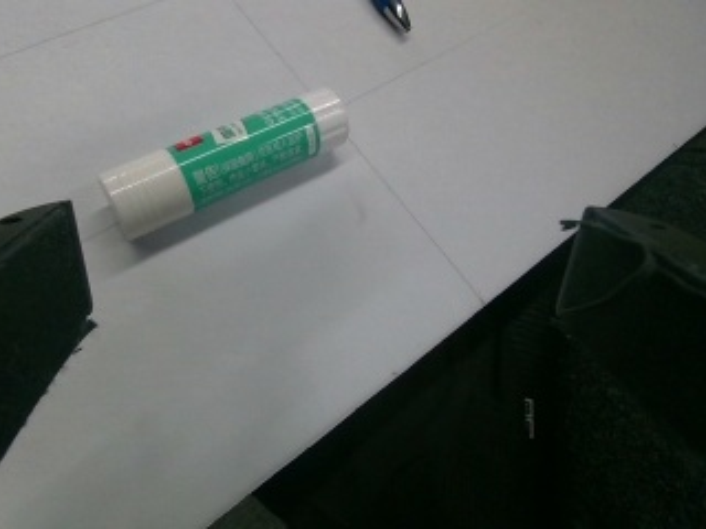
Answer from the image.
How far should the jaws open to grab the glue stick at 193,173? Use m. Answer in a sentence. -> To grasp the glue stick at 193,173, the gripper must open about 0.024 meters.
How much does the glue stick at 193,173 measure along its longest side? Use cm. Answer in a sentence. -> The real-world length of the glue stick at 193,173 comes to approximately 9.5 centimeters.
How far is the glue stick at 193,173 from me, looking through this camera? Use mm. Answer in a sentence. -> Along the camera's viewing axis, the glue stick at 193,173 is 169 millimeters out.
